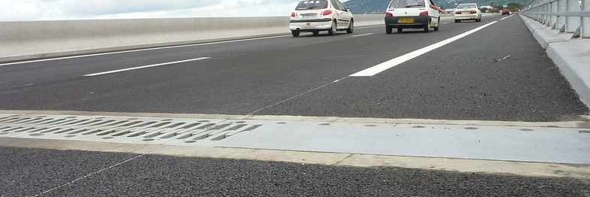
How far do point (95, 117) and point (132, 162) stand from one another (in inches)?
64.2

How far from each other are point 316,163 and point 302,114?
138 centimetres

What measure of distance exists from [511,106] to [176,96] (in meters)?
2.98

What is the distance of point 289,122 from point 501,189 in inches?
68.3

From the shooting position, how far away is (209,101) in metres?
5.00

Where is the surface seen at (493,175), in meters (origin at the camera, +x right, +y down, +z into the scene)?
(0.84, 0.33, 2.46)

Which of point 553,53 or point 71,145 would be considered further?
point 553,53

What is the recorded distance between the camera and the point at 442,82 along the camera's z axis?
18.9 ft

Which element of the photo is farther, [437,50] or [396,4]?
[396,4]

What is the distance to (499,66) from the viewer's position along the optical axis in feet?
23.5

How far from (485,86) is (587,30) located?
3.32m

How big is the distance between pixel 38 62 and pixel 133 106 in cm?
778

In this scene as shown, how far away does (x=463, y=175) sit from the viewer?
2479mm

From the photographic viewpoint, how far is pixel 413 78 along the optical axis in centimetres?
614

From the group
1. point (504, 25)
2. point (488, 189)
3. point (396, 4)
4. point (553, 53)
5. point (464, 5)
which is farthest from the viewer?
point (464, 5)

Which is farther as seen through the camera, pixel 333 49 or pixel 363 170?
pixel 333 49

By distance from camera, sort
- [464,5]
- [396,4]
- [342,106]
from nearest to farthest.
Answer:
[342,106], [396,4], [464,5]

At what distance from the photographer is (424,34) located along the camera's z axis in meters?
18.1

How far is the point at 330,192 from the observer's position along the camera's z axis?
2.32 m

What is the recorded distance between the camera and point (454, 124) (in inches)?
139

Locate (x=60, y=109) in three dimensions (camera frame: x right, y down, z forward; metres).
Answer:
(-2.08, 0.10, 4.98)

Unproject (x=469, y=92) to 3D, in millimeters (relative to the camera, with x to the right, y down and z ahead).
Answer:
(1515, -55, 5016)

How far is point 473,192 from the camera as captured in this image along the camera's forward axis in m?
2.27
